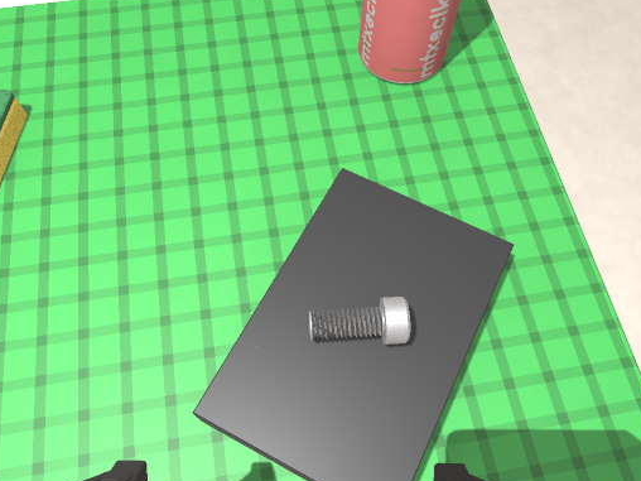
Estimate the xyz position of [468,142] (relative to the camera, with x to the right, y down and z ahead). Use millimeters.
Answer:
(105, -69, 401)

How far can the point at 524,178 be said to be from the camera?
0.388 metres

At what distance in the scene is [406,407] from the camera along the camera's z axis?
0.947ft

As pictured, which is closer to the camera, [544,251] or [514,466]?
[514,466]

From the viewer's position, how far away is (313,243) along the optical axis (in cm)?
33.2

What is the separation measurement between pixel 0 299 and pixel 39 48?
8.07 inches

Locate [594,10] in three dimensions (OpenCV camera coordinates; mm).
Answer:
(782, -652, 1625)

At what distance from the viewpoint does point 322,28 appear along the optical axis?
45.0 centimetres

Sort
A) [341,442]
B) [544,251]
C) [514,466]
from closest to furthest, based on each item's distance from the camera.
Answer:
[341,442], [514,466], [544,251]

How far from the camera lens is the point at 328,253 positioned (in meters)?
0.329

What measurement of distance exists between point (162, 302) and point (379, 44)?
0.228 m

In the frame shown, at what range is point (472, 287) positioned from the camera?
1.048 feet

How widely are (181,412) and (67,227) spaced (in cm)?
14.5

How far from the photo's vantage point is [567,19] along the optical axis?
160.8 cm

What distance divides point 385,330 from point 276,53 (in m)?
0.249

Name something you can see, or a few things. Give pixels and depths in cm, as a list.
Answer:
- can (409, 17): 36.7 cm
- bolt (366, 322): 29.1 cm
- box (358, 384): 29.4 cm

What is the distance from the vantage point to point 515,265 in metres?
0.358
